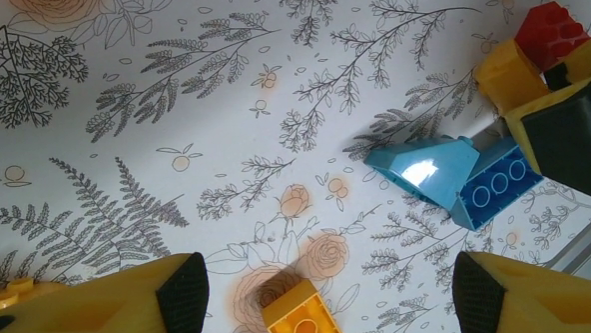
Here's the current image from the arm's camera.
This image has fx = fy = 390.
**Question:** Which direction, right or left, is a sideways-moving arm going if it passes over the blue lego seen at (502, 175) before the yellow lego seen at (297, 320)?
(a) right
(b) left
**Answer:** b

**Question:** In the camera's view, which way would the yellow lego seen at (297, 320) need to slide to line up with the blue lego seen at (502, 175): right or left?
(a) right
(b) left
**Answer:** a

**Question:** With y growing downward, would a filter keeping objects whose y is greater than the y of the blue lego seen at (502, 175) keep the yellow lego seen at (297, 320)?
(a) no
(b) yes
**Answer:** b

